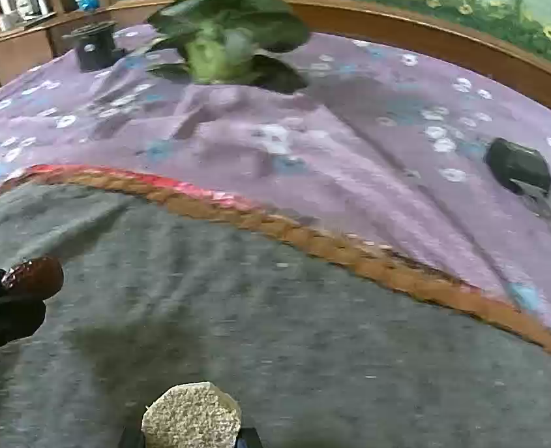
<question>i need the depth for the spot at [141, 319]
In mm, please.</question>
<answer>about 165 millimeters</answer>
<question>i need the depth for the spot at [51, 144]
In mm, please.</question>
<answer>about 311 millimeters</answer>
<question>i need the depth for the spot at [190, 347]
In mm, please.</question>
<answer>about 155 millimeters</answer>
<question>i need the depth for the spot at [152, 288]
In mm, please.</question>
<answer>about 178 millimeters</answer>
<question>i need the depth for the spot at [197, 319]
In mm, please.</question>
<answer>about 166 millimeters</answer>
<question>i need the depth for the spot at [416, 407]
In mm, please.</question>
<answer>about 139 millimeters</answer>
